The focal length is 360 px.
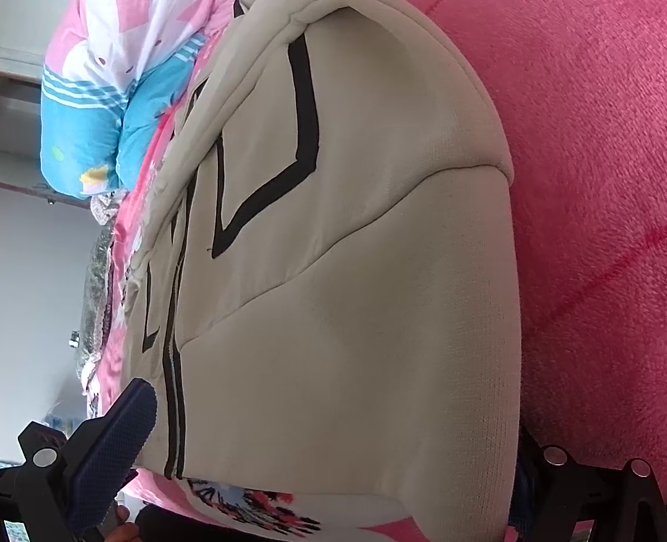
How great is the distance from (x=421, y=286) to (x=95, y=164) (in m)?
0.977

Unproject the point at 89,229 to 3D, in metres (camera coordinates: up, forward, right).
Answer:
(0.301, 1.963, -1.632)

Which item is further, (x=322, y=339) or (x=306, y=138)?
(x=306, y=138)

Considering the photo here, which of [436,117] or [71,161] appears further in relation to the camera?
[71,161]

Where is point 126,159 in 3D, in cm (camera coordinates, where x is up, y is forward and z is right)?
(30.5, 79.2, -54.1)

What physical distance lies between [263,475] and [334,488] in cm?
4.3

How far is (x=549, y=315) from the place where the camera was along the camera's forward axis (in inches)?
2.99

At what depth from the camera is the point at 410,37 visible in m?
0.097

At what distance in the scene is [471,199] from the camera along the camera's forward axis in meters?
0.078

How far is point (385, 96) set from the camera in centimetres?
11.4

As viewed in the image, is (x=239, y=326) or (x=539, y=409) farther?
(x=239, y=326)

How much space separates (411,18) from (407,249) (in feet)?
0.282

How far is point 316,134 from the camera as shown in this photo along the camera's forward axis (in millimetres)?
164

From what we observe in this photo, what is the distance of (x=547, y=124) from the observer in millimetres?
79

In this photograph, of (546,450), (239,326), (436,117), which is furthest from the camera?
(239,326)

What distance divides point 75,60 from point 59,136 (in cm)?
23.1

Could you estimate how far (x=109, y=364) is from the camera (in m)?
0.641

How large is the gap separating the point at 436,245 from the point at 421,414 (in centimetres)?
4.1

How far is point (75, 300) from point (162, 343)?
2.130 m

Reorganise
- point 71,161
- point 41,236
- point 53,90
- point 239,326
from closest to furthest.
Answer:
point 239,326 < point 53,90 < point 71,161 < point 41,236

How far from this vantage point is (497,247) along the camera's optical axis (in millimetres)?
74

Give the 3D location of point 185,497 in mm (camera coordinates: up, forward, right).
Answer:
(-206, 253, -130)

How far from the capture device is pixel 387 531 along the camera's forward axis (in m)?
0.132
